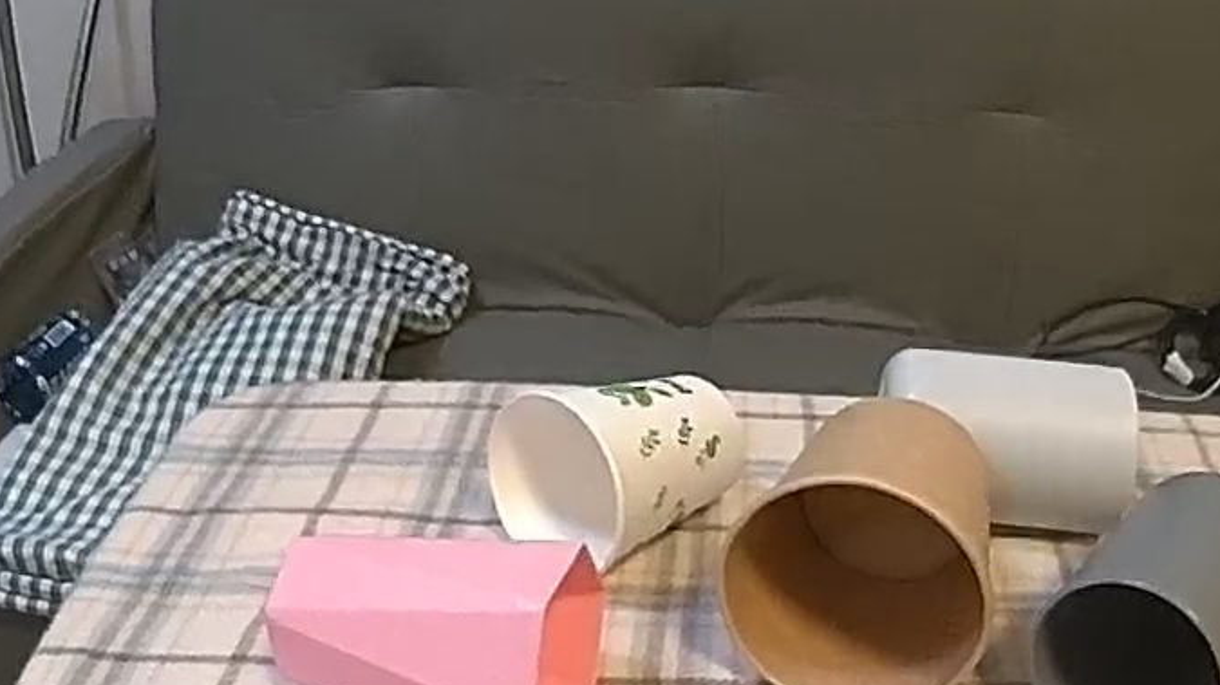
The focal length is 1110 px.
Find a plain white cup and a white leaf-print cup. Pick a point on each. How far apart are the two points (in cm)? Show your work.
Plain white cup: at (1018, 440), depth ≈ 41.4 cm
White leaf-print cup: at (620, 467), depth ≈ 38.4 cm
Offset in the image plane ≈ 15.6 cm
Depth offset = 41.4 - 38.4 = 3.0 cm
Total distance = sqrt(offset in the image plane^2 + depth offset^2) = sqrt(15.6^2 + 3.0^2) = 15.9 cm
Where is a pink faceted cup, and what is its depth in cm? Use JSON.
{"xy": [440, 647], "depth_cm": 31.8}
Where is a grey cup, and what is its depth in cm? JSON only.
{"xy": [1154, 647], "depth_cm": 36.3}
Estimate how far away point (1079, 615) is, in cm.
35.1
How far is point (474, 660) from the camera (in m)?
0.32
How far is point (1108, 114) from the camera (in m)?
0.97
